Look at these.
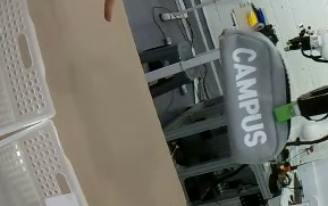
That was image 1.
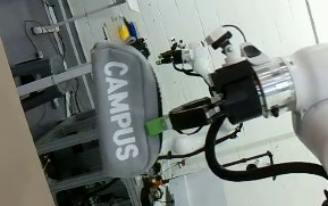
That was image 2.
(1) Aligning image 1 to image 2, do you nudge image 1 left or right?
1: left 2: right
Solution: 1: left
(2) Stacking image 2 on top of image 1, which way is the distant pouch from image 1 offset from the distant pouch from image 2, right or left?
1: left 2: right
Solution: 2: right
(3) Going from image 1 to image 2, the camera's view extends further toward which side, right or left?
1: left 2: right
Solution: 2: right
